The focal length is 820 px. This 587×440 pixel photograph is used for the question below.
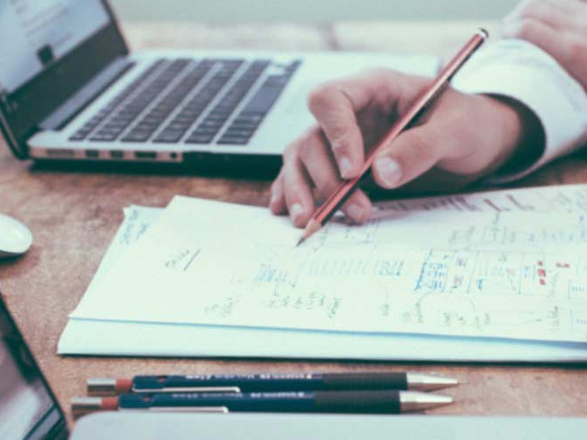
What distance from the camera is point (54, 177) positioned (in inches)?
29.2

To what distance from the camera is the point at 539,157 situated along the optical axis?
0.71 m

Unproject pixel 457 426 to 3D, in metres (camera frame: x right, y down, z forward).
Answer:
(0.07, 0.09, 0.35)

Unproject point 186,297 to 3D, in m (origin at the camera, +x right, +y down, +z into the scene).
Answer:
(-0.07, 0.05, 0.51)

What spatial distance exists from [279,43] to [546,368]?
0.79 meters

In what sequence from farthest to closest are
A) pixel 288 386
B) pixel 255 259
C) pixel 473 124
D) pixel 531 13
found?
pixel 531 13
pixel 473 124
pixel 255 259
pixel 288 386

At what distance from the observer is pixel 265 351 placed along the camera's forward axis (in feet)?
1.51

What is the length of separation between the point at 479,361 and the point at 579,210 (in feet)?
0.74

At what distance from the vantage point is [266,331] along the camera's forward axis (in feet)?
1.56

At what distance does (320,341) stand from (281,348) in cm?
2

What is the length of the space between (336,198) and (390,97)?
132 mm

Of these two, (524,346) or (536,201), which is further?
(536,201)

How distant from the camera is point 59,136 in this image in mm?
764

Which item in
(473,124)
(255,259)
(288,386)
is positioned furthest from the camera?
(473,124)

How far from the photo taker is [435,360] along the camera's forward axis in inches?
17.5

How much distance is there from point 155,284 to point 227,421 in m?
0.18

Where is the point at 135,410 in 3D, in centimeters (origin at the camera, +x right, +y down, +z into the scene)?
(-8, 9, 40)

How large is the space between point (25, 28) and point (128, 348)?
452 mm

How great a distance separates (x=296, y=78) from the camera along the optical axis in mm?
916

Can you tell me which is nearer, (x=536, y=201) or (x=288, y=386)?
(x=288, y=386)

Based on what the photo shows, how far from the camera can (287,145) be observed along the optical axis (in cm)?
70

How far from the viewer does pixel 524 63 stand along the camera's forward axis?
30.3 inches

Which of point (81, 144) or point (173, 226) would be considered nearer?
point (173, 226)
